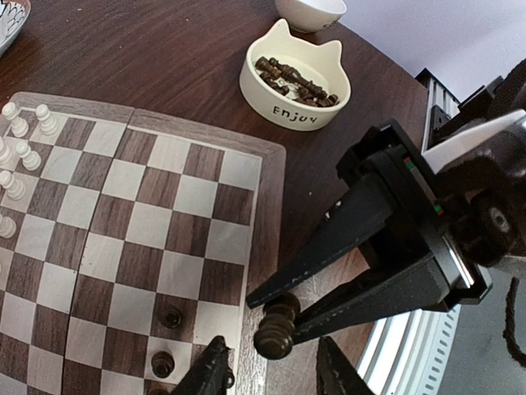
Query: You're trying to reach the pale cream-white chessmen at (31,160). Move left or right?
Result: My answer: left.
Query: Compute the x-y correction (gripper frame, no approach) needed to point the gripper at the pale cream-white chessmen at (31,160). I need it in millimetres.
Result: Move 189 mm left and 53 mm up.
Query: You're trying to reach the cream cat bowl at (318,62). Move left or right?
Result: My answer: right.
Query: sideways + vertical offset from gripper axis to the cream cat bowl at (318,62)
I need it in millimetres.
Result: You'd move 57 mm right and 123 mm up.
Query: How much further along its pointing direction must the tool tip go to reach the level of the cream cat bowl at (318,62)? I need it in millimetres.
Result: 304 mm forward.
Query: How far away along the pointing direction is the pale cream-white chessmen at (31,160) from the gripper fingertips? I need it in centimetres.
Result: About 9.4 cm along the axis.
